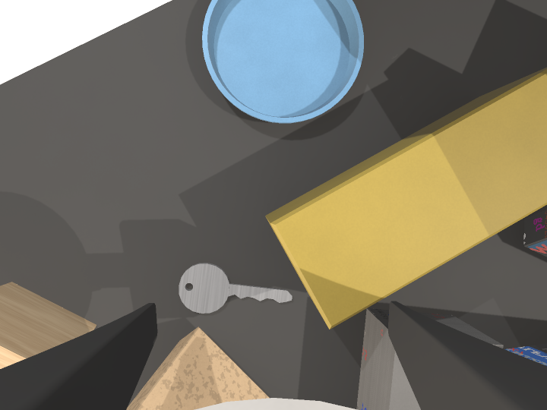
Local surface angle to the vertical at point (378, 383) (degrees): 0
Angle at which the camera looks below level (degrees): 86
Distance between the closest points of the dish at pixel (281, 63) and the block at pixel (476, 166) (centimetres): 3.1
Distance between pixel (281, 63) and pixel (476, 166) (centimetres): 10.3
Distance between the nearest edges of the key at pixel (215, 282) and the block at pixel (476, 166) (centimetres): 0.8
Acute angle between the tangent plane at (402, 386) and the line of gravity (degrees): 90
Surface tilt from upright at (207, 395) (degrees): 32
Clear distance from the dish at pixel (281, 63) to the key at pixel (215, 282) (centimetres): 7.6
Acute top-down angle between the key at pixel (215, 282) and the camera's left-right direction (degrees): 2
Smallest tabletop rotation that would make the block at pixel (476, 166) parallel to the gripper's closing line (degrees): 29
